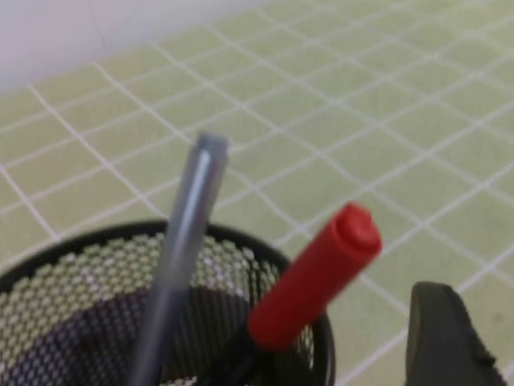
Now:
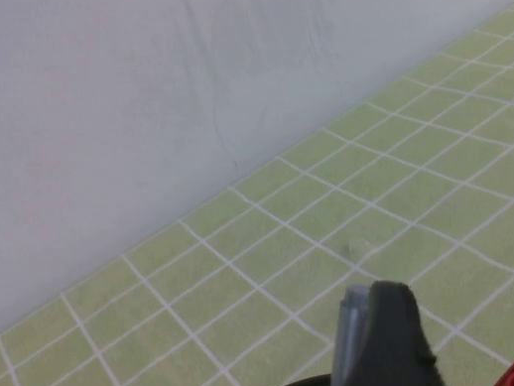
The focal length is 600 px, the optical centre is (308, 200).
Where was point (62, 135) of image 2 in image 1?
out of view
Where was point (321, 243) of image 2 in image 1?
[183, 133]
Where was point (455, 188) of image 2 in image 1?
[326, 104]
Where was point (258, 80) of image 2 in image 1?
out of view
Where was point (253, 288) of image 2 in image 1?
[101, 164]
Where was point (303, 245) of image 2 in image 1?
[163, 132]
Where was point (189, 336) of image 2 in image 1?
[21, 201]
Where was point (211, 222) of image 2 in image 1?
[66, 93]
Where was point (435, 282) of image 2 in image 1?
[289, 185]
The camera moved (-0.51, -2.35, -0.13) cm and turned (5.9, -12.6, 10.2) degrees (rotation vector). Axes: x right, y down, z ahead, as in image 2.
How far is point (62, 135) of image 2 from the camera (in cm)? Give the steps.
In image 1: out of view, so can't triangulate
Depth ≈ 40.6 cm
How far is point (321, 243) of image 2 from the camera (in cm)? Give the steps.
In image 1: (183, 133)
Lens distortion: small
Corrected for the turn = (183, 133) rotated by (-5.9, 12.6, -10.2) degrees = (312, 207)
Shift in y = 207 - 243 = -36 px
Pixels from centre = 207 - 200 = 7 px
Depth = (focal length × move down - pixels from centre × move ahead) / shift = (600 × (-2.35) - 7 × (-0.13)) / (-36) = (-1410 - (-0.91)) / (-36) = -1409.09 / (-36) = 39.1 cm
